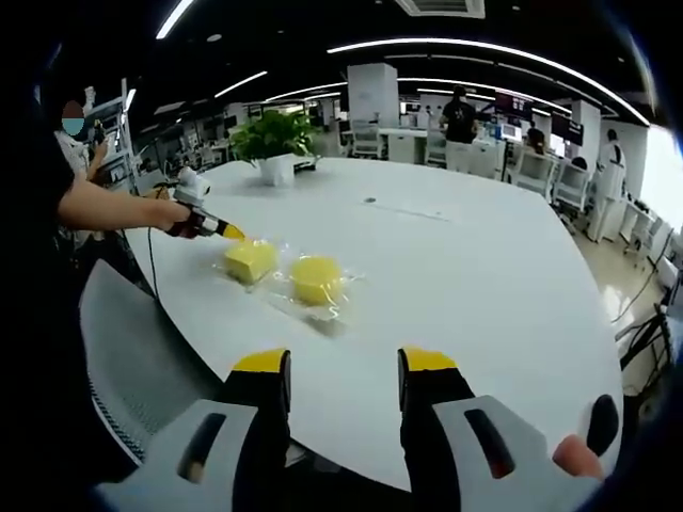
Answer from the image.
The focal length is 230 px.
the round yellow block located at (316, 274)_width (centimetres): 7.1
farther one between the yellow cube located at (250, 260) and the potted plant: potted plant
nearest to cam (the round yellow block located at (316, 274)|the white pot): round yellow block
